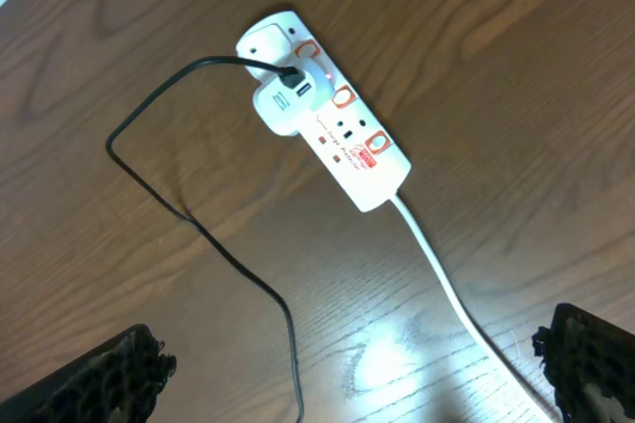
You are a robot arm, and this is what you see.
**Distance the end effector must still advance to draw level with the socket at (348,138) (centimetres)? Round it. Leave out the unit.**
29

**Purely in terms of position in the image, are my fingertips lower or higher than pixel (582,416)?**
higher

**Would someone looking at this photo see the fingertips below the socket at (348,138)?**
yes

